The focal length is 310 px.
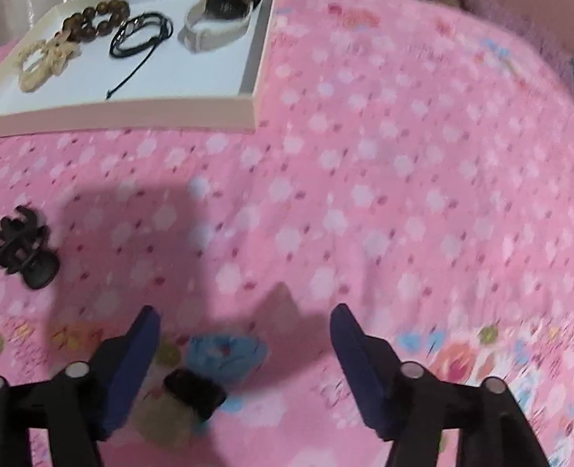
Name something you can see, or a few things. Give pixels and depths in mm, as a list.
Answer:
- small dark clip [194, 392]: 136 mm
- pale-strapped watch [217, 17]: 264 mm

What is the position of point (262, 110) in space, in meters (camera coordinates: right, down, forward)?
(-0.016, -0.092, 0.221)

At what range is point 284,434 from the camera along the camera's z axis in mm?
139

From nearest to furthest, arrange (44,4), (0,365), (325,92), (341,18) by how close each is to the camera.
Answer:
1. (0,365)
2. (325,92)
3. (341,18)
4. (44,4)

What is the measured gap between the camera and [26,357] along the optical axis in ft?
0.458

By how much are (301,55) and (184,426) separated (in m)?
0.291

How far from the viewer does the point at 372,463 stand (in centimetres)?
13.2

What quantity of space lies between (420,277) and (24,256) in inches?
9.70

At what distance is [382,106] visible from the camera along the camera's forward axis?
0.224m

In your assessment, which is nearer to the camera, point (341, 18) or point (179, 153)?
point (179, 153)

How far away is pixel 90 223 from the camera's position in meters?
0.180

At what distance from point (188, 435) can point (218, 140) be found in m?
0.188

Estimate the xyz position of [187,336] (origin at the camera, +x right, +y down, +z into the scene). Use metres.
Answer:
(-0.053, 0.057, 0.157)

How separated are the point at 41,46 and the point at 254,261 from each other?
0.348 metres

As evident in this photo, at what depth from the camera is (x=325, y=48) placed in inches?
9.91

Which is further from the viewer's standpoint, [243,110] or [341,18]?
[341,18]

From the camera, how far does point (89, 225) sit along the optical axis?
17.9 cm

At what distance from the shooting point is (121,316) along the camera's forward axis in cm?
15.8
